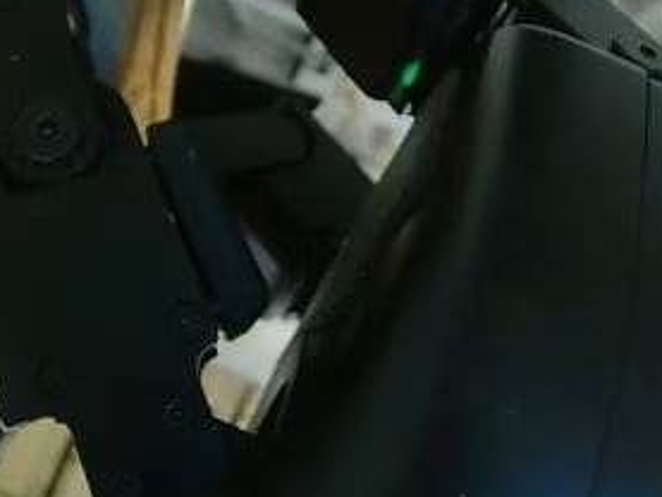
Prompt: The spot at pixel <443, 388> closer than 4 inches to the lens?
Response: Yes.

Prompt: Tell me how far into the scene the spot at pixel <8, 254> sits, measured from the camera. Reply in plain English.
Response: Close to 2.9 inches.

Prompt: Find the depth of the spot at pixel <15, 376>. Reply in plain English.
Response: 2.8 inches from the camera.

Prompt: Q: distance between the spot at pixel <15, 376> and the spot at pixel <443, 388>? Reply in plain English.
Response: The distance is about 1.7 inches.

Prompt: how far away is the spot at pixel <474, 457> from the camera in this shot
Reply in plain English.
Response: I'd estimate 2.2 inches.

